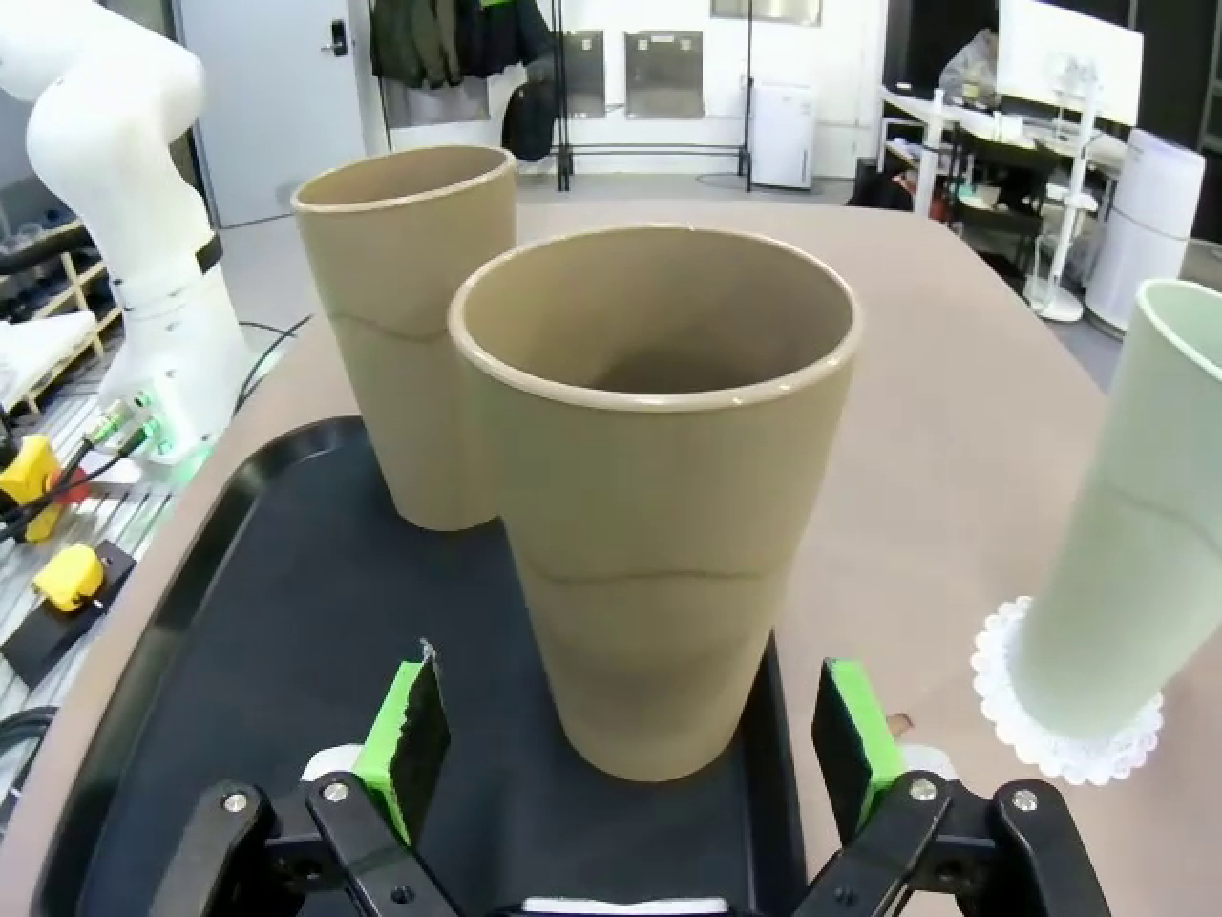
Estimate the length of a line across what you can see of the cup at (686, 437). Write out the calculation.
Actual span ≈ 12.9 cm
Edge pixels: (629, 227), (752, 678)
Span in the image = √((752 - 629)² + (678 - 227)²) = 467 px
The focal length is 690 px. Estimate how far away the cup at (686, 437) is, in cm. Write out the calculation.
Distance from the camera = focal length × actual span / span in the image = 690 × 12.9 / 467 = 19.1 cm
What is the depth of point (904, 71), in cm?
326.5
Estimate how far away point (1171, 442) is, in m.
0.143
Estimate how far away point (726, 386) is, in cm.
19.1
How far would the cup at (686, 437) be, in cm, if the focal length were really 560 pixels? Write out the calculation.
Distance from the camera = focal length × actual span / span in the image = 560 × 12.9 / 467 = 15.5 cm
